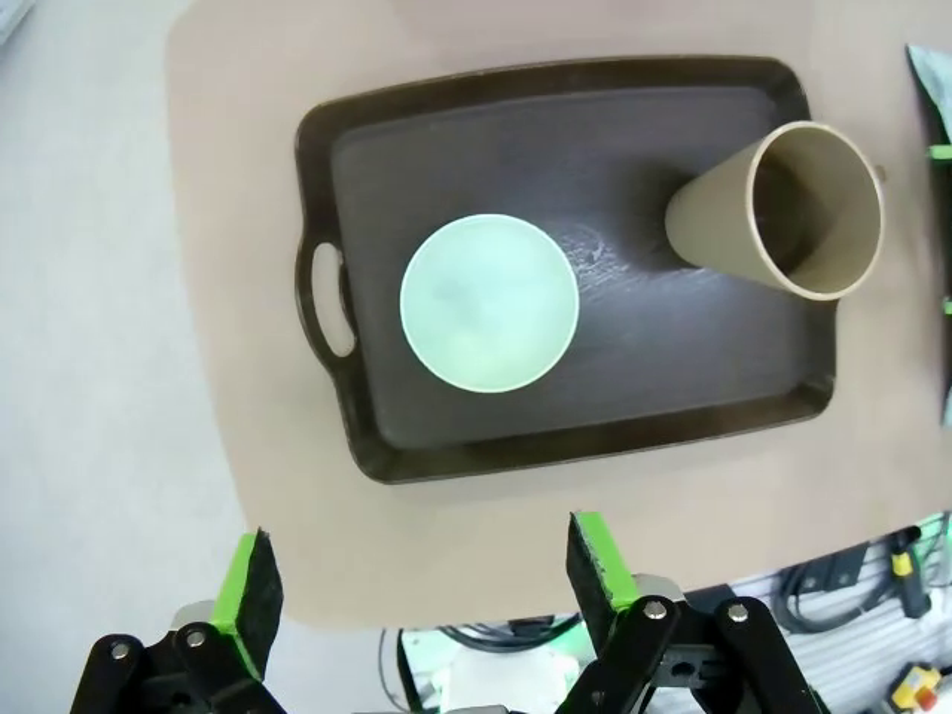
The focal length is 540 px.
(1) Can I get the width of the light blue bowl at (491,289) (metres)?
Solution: About 0.114 m, judging by the image.
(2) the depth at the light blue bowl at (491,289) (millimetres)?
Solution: Estimated at 376 mm.
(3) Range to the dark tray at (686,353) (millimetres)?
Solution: I'd estimate 393 mm.
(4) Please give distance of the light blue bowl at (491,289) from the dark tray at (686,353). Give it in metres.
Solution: It comes to 0.159 m.
